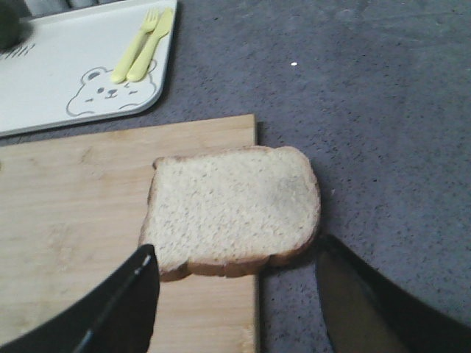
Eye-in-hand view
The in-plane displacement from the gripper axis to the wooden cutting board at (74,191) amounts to 6.1 inches left and 2.8 inches down.
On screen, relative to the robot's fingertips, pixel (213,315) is lower.
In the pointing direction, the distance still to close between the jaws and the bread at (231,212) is 5.8 inches.
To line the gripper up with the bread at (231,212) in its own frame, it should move 0.2 inches left and 2.3 inches down.
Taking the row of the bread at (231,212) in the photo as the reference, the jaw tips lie below it.
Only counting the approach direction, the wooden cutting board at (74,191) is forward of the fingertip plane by 8.4 inches.
